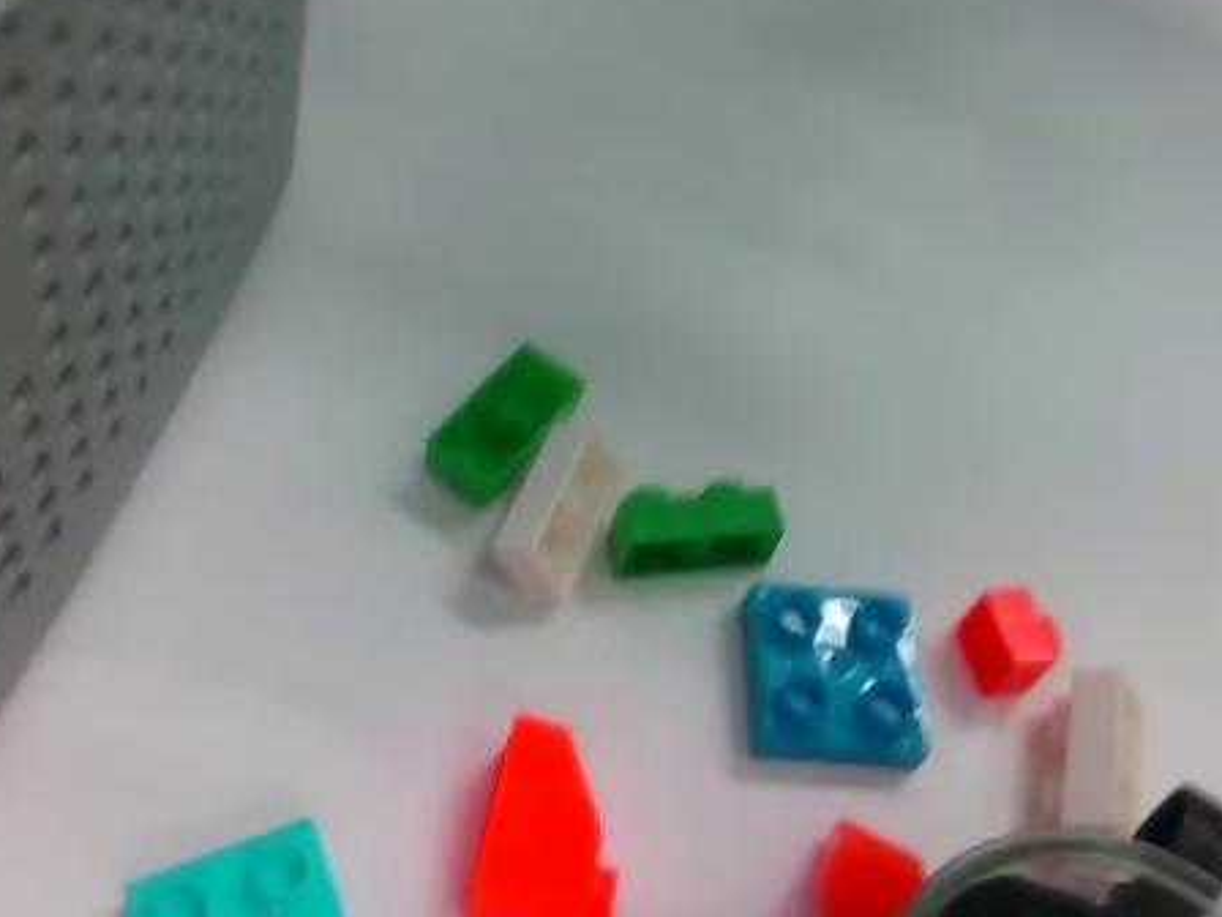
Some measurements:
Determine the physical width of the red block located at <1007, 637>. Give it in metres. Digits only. 0.018
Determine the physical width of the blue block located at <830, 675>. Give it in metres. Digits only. 0.031
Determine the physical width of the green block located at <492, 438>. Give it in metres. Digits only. 0.018
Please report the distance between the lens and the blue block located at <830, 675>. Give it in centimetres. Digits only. 30.6
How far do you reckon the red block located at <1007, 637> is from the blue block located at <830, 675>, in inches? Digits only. 1.4
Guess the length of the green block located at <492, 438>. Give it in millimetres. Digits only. 34
